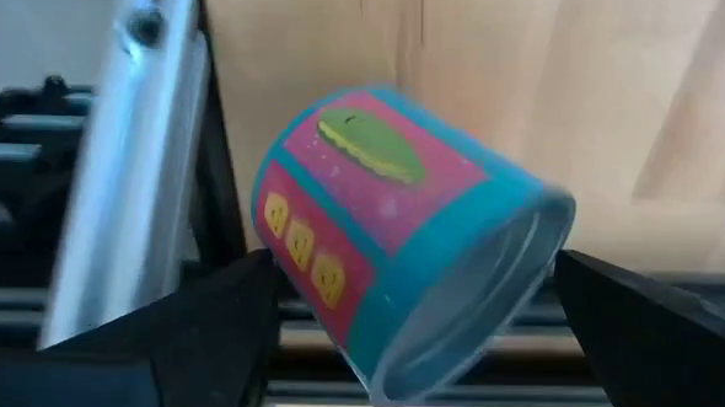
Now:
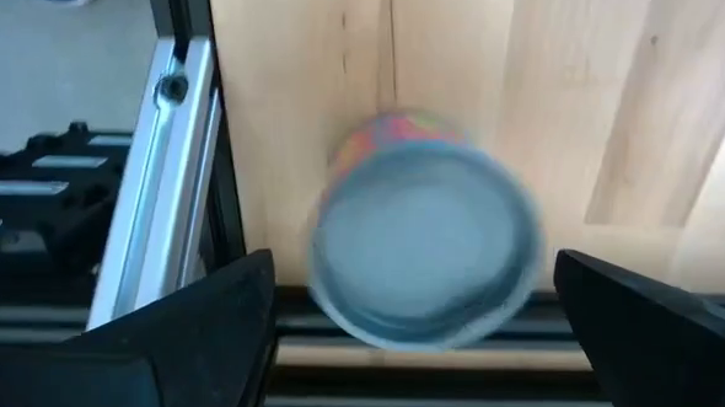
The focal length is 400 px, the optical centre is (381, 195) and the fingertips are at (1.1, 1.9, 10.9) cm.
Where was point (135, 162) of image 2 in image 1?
[104, 121]
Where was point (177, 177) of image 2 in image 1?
[155, 139]
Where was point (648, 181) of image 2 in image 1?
[709, 153]
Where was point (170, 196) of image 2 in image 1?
[147, 162]
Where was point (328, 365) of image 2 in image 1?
[333, 348]
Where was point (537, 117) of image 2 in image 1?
[588, 78]
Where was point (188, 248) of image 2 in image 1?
[173, 225]
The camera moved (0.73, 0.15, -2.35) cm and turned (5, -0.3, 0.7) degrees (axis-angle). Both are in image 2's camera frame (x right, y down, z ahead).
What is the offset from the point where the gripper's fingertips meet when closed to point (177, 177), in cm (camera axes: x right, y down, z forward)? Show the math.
Same point in image 1: (155, 139)
Lens distortion: small
Corrected for the turn = (155, 139) rotated by (-5, 0.3, -0.7) degrees = (159, 177)
Shift in x = 159 - 177 = -18 px
Pixels from centre = 159 - 381 = -222 px
Depth = (focal length · move right - pixels from centre · move ahead) / shift = (400 · 0.73 - (-222) · (-2.35)) / (-18) = (292 - 521.7) / (-18) = -229.7 / (-18) = 12.8 cm
Right of the camera = (x - centre x) · depth / focal length = (177 - 381) · 12.8 / 400 = -6.5 cm
Down from the camera = (y - centre y) · depth / focal length = (177 - 195) · 12.8 / 400 = -0.6 cm
Offset = (right, down, depth) - fingertips = (-6.5, -0.6, 12.8) - (1.1, 1.9, 10.9) = (-7.6, -2.5, 1.9) cm
Would closing now pinch that exact spot? no
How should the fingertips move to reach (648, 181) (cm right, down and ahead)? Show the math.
Same point in image 1: (709, 153)
Lens distortion: small
Corrected for the turn = (709, 153) rotated by (-5, 0.3, -0.7) degrees = (710, 184)
Shift in x = 710 - 648 = 62 px
Pixels from centre = 710 - 381 = 329 px
Depth = (focal length · move right - pixels from centre · move ahead) / shift = (400 · 0.73 - 329 · (-2.35)) / 62 = (292 - (-773.15)) / 62 = 1065.15 / 62 = 17.2 cm
Right of the camera = (x - centre x) · depth / focal length = (648 - 381) · 17.2 / 400 = 11.5 cm
Down from the camera = (y - centre y) · depth / focal length = (181 - 195) · 17.2 / 400 = -0.6 cm
Offset = (right, down, depth) - fingertips = (11.5, -0.6, 17.2) - (1.1, 1.9, 10.9) = (10.4, -2.5, 6.3) cm
Would closing now pinch that exact spot? no
